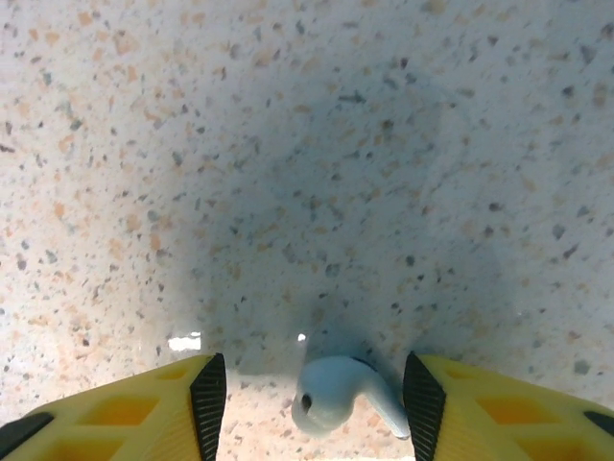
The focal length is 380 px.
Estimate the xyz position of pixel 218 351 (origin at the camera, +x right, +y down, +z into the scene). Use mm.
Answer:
(-24, 31, 99)

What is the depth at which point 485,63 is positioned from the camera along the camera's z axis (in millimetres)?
73

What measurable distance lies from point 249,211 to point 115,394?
4.6 centimetres

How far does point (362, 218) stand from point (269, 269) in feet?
0.084

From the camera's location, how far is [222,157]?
0.280 feet

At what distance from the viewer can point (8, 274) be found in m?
0.102

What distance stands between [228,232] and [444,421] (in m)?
0.060

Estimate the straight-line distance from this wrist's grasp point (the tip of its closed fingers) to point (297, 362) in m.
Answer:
0.006

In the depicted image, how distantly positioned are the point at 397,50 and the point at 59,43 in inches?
2.95

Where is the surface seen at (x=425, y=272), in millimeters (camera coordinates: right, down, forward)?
(27, 9, 86)

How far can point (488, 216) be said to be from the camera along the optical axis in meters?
0.080

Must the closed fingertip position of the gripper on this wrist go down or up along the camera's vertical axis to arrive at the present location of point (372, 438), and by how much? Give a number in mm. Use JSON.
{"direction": "down", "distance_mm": 20}

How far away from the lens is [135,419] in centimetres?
7.1

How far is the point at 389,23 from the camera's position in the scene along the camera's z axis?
0.074 metres

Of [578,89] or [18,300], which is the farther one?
[18,300]

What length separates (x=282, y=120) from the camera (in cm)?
8.1

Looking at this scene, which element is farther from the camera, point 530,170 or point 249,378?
point 249,378

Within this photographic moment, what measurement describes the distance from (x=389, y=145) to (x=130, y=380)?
7.2 centimetres

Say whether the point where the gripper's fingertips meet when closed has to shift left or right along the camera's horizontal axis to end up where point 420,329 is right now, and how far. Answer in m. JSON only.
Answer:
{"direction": "right", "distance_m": 0.025}

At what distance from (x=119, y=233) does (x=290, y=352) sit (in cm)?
5.3

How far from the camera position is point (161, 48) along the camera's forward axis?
0.266 feet

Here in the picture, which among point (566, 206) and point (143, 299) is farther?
point (143, 299)

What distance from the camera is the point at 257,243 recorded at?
0.090 meters

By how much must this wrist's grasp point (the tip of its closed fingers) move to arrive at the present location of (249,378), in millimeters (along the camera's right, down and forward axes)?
(-17, 4, 7)

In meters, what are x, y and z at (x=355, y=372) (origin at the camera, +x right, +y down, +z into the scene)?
(0.011, 0.032, 0.088)
